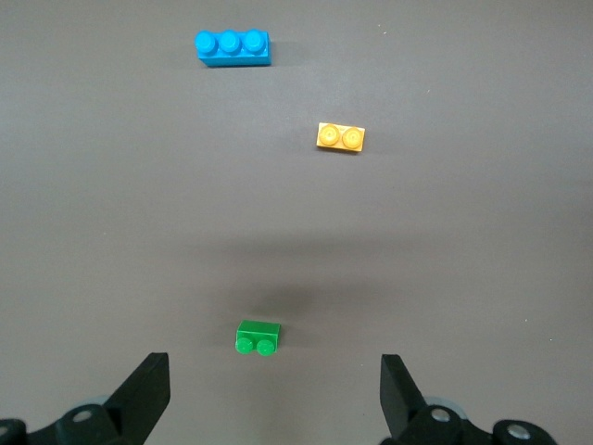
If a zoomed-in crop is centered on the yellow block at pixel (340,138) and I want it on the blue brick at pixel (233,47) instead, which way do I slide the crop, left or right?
Left.
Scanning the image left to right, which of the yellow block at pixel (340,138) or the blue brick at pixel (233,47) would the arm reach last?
The yellow block.
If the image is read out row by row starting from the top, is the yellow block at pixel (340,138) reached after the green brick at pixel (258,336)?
No.
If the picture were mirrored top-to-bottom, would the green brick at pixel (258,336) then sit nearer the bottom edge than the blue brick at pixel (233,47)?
No.
